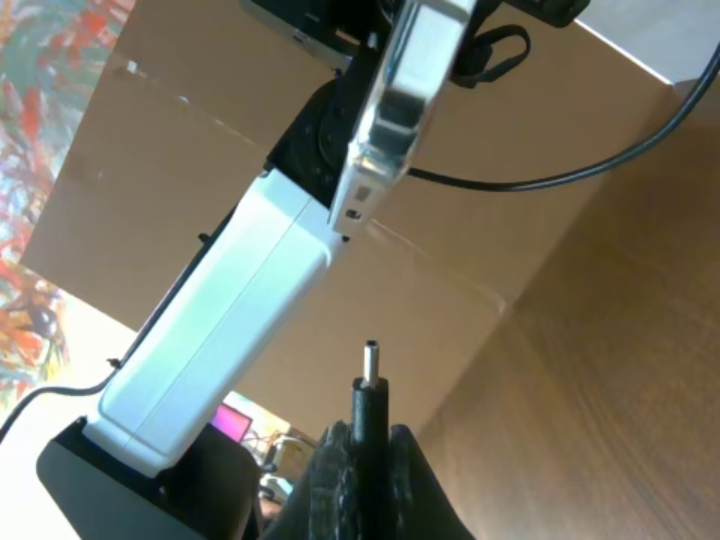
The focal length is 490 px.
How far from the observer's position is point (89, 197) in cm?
80.6

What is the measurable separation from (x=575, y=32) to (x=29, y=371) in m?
2.299

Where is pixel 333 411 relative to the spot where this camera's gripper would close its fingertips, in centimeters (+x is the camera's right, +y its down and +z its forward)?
(-4.9, 21.8, 77.7)

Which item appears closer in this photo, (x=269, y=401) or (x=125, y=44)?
(x=125, y=44)

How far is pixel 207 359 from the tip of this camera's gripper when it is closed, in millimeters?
187

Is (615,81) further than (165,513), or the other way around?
(615,81)

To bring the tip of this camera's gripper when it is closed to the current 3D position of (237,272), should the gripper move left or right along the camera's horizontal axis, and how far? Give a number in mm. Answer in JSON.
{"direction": "left", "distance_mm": 66}

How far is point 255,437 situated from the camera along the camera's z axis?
217.0 cm

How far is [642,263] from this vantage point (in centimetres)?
53.7

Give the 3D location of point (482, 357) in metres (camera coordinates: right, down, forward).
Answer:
(0.203, 0.145, 0.798)

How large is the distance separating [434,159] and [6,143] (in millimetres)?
1907

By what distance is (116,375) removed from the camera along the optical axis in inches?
10.58

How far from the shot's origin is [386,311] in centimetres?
82.8

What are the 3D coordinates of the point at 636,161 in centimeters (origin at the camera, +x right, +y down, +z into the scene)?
(39.3, -15.4, 67.2)

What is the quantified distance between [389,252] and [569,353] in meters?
0.331

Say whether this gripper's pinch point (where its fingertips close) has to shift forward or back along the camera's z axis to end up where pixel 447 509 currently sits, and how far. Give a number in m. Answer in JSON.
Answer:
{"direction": "back", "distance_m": 0.033}

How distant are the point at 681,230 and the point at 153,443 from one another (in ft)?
1.745

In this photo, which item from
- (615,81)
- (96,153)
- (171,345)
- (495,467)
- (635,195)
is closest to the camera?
(171,345)

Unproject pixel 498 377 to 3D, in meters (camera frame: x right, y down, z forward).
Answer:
(0.204, 0.157, 0.706)

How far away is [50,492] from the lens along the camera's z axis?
26.2 cm

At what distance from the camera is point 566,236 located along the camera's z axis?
0.752 m

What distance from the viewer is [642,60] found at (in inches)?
27.36

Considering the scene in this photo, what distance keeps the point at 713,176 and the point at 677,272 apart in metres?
0.121

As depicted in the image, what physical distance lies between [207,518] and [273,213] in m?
0.178

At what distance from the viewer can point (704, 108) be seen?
23.17 inches

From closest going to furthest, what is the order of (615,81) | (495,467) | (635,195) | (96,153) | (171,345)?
1. (171,345)
2. (495,467)
3. (635,195)
4. (615,81)
5. (96,153)
